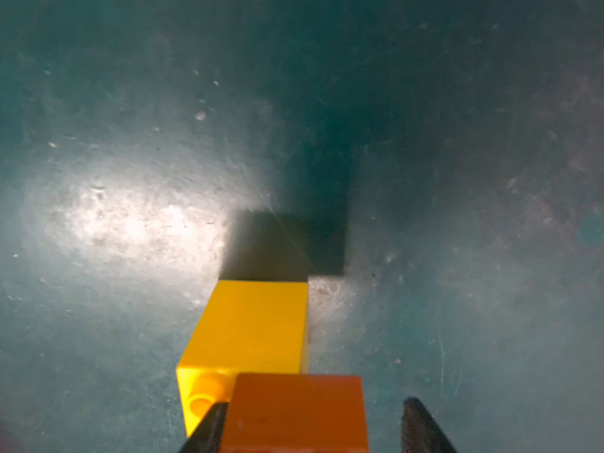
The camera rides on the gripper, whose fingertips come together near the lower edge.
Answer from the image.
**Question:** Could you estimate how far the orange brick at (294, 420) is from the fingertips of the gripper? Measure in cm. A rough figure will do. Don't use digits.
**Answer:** two centimetres

